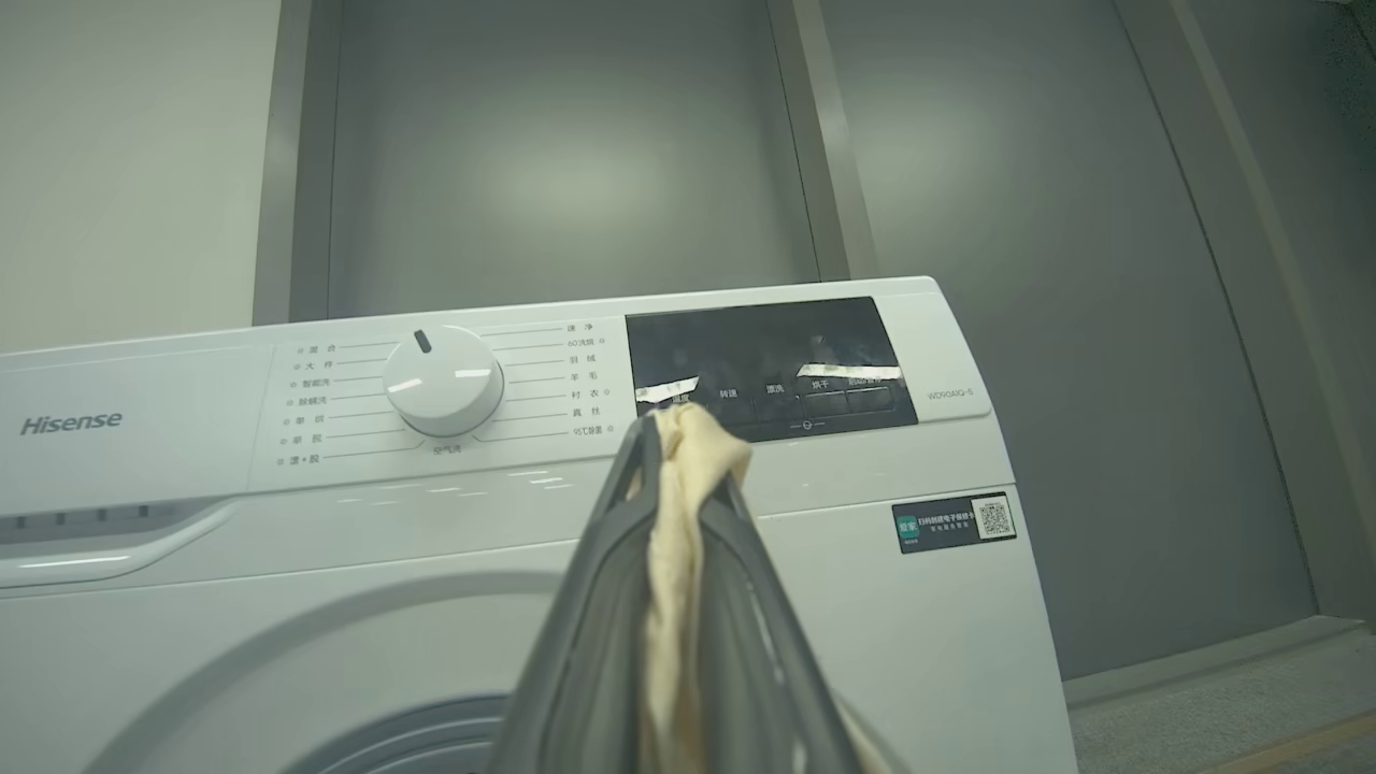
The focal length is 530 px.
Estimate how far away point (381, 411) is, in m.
0.235
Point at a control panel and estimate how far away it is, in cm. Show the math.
Position in the image: (751, 366)
Opposite edges: (634, 383), (897, 361)
Size in the image = sqrt((897 - 634)^2 + (383 - 361)^2) = 264 px
True size ≈ 13.5 cm
Depth = focal length * true size / size in the image = 530 * 13.5 / 264 = 27.1 cm
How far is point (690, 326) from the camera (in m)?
0.263
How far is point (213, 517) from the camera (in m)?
0.215
